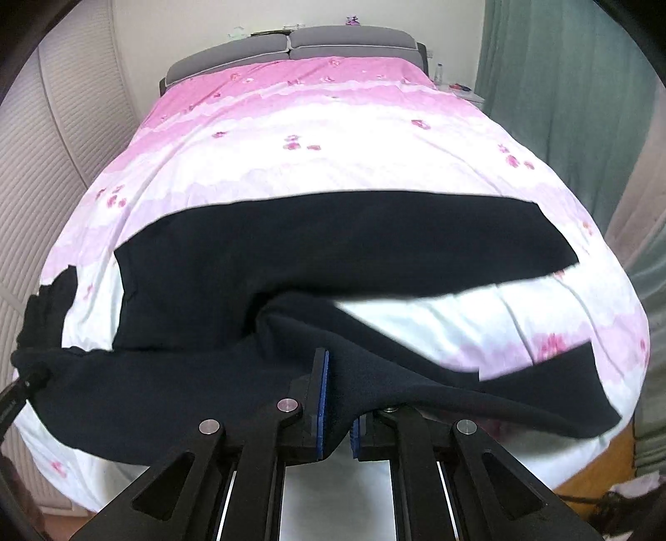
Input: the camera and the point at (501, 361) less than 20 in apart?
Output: Yes
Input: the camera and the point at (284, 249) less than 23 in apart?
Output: Yes
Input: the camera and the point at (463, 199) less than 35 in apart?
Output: Yes
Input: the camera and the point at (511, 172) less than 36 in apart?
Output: Yes
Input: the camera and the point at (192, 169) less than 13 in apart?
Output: No
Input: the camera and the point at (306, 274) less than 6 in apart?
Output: No
